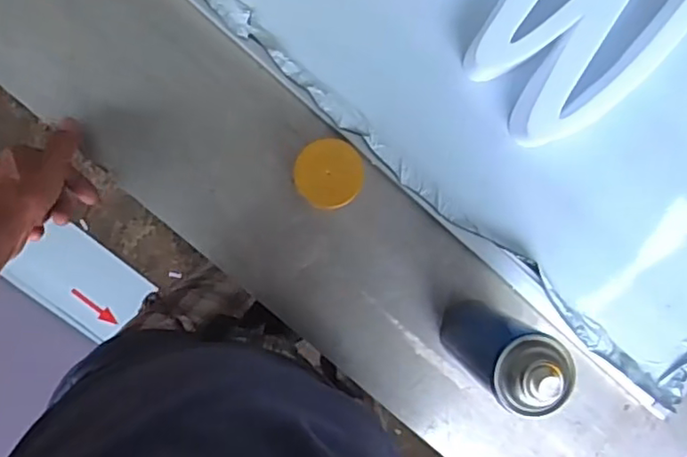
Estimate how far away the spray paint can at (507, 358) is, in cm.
52.0
